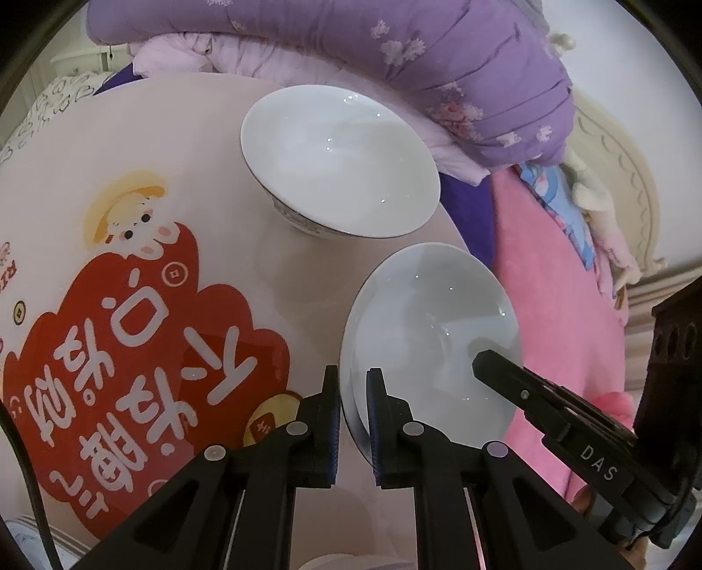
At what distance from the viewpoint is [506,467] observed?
0.059 m

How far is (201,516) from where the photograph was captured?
44 mm

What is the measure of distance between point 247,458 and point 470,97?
53.4 cm

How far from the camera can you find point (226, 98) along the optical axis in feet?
0.676

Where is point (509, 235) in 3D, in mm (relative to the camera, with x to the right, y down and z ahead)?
(422, -182, 657)

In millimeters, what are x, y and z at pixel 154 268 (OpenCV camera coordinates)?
(-131, -24, 156)

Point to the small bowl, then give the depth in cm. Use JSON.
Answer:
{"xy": [432, 338], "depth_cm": 17.6}

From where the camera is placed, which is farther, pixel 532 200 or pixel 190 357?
pixel 532 200

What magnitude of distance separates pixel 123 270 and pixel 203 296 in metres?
0.064

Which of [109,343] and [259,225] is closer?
[109,343]

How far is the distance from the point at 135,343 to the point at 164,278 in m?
0.047

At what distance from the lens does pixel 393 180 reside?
192 millimetres

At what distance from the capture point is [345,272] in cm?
21.4

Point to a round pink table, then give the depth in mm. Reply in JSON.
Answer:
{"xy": [211, 145], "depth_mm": 191}

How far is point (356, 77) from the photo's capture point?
428 millimetres

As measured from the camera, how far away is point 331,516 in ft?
0.495

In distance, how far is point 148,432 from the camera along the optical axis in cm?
12.9

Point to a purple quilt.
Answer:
(395, 57)

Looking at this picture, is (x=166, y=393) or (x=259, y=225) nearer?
(x=166, y=393)

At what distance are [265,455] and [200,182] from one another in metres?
0.199
